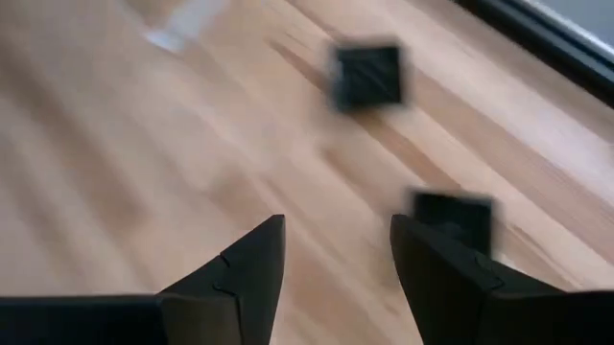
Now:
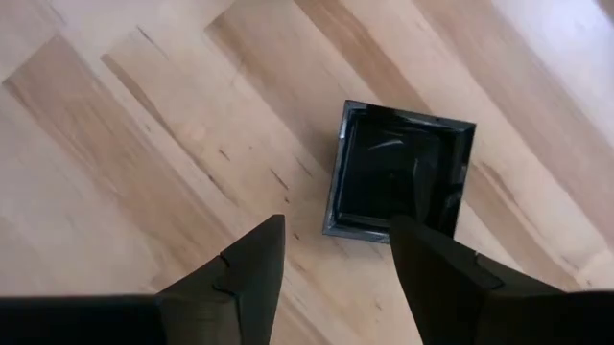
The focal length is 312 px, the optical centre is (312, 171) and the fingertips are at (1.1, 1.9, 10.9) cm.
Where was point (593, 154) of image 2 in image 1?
[595, 211]
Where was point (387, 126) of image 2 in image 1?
[437, 202]
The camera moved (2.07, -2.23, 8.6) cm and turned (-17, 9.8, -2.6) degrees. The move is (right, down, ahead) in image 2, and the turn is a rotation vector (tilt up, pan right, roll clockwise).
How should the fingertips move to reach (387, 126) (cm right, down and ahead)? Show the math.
Same point in image 1: (437, 202)
Lens distortion: small, but the point shifts too little to triangulate reliably
Depth by eye ≈ 15.0 cm
Right of the camera = (x − centre x) × depth / focal length = (387 − 312) × 15.0 / 312 = 3.6 cm
Down from the camera = (y − centre y) × depth / focal length = (126 − 171) × 15.0 / 312 = -2.2 cm
Offset = (right, down, depth) − fingertips = (3.6, -2.2, 15.0) − (1.1, 1.9, 10.9) = (2.5, -4.1, 4.1) cm
Would closing now pinch that exact spot? no
